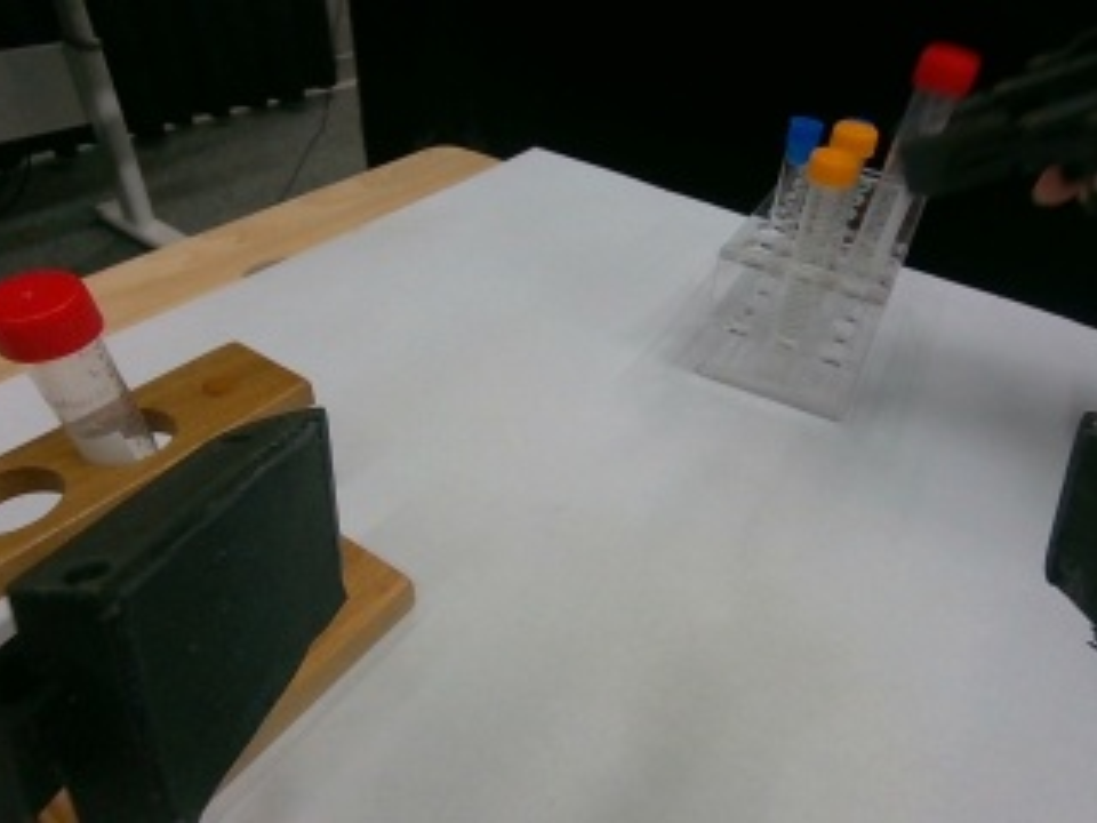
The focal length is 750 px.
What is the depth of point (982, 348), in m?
0.443
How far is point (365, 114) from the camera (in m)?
1.432
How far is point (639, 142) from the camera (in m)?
1.132
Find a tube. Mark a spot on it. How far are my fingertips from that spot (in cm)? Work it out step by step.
Where the fingertips would meet: at (687, 462), depth ≈ 11.4 cm
Tube: at (59, 361), depth ≈ 16.5 cm
Ahead = object depth − fingertip depth = 16.5 − 11.4 = 5.1 cm
Right of the fingertips ≈ -13.6 cm
Down from the fingertips ≈ -1.9 cm
Straight-line distance = √(ahead² + right² + down²) = √(5.1² + (-13.6)² + (-1.9)²) = 14.6 cm
